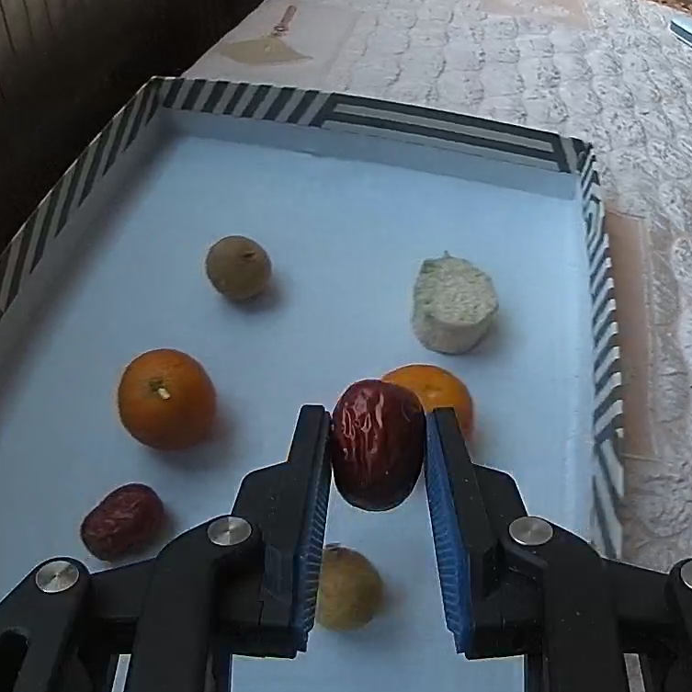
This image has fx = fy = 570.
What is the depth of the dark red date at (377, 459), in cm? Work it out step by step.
Physical size ~ 2.8 cm
Opposite edges: (377, 380), (377, 510)
Apparent size = 510 - 380 = 130 px
Depth = focal length * physical size / apparent size = 570 * 2.8 / 130 = 12.3 cm
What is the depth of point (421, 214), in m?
0.257
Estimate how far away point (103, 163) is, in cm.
23.8
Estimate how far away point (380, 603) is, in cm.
15.2
